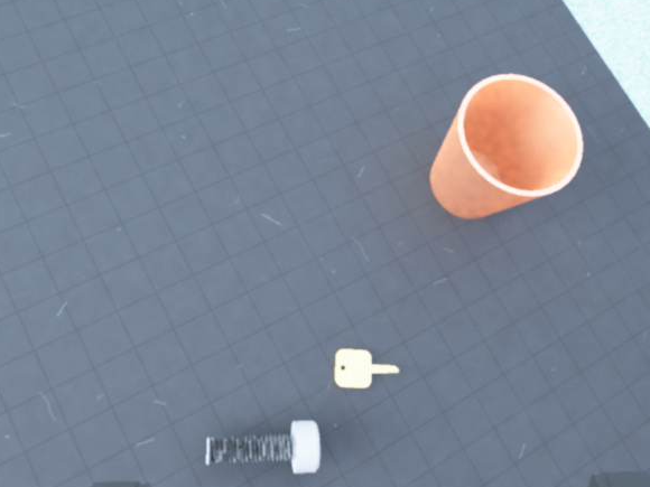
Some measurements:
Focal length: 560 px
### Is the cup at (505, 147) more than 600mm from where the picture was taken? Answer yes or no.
No.

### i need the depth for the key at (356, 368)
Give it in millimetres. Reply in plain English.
About 379mm.

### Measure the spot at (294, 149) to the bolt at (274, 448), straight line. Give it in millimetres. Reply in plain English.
Approximately 210mm.

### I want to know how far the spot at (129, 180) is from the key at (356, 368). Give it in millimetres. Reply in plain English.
Looks like 203mm.

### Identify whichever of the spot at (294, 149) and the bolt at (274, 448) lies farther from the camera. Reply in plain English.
The spot at (294, 149) is further.

